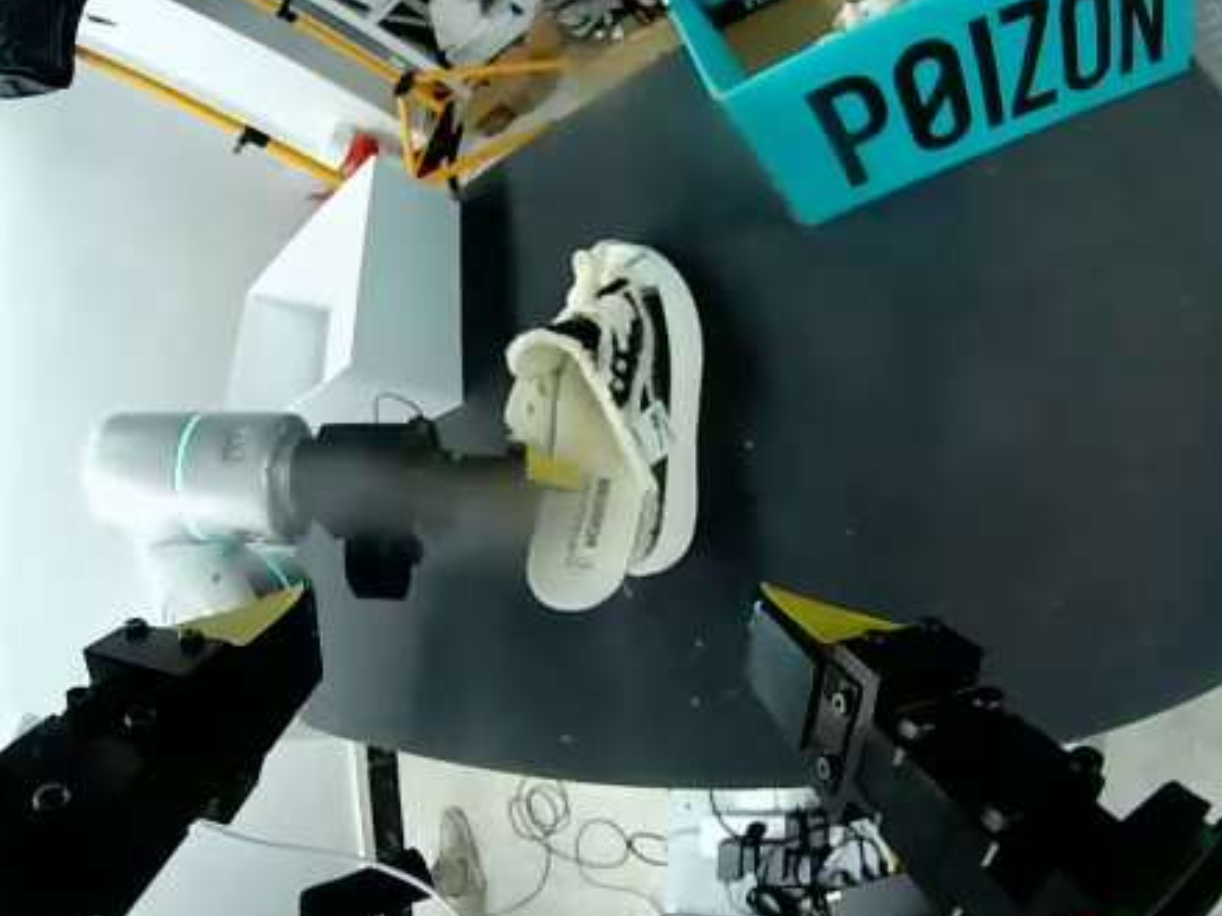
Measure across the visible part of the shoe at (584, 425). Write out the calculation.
True size ≈ 13.4 cm
Endpoints: (508, 425), (697, 425)
Apparent size = 697 − 508 = 189 px
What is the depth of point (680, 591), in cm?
39.7
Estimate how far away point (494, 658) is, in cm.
49.8
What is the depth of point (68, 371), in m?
1.28
